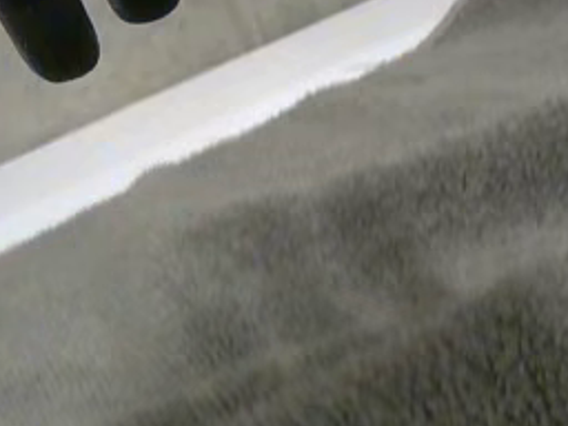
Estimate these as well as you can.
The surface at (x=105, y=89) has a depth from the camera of 652 mm.
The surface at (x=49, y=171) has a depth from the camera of 580 mm.
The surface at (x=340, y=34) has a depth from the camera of 632 mm.
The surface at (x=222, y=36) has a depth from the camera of 666 mm.
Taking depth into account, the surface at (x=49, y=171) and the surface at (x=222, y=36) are 171 mm apart.
